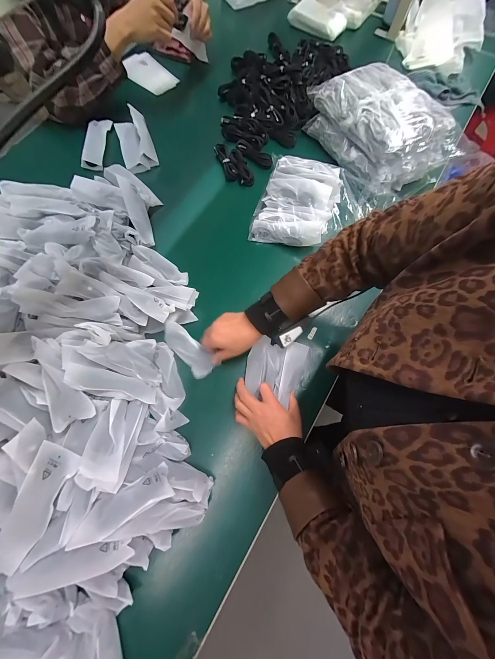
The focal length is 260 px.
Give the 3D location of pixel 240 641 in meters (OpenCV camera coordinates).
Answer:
(-0.043, 1.930, 1.589)

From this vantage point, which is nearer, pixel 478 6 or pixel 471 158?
pixel 478 6

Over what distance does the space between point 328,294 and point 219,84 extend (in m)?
0.777

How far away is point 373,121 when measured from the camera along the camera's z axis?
54.4 cm

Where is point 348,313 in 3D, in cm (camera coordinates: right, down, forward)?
(21.8, -3.4, 55.5)

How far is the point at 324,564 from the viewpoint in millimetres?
294

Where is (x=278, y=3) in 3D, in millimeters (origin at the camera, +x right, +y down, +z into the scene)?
(101, -1073, 846)

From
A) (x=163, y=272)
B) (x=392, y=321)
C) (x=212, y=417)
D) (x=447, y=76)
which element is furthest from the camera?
(x=447, y=76)

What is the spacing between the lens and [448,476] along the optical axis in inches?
6.44

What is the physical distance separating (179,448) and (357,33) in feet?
4.258

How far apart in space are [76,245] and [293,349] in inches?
18.85

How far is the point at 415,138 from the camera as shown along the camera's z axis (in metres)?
0.525

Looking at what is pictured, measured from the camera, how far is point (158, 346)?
0.505 m

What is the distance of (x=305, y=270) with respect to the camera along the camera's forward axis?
398mm

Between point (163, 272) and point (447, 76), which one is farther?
point (447, 76)

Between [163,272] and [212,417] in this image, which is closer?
[212,417]

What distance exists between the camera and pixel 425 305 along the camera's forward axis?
0.701ft

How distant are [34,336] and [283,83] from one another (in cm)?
87.2

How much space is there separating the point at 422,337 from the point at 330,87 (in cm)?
68.8

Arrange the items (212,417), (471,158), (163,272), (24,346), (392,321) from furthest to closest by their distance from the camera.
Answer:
(471,158) → (163,272) → (212,417) → (24,346) → (392,321)

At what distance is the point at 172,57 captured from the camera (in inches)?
30.53

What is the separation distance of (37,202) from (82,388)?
420 millimetres

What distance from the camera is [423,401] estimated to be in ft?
0.653
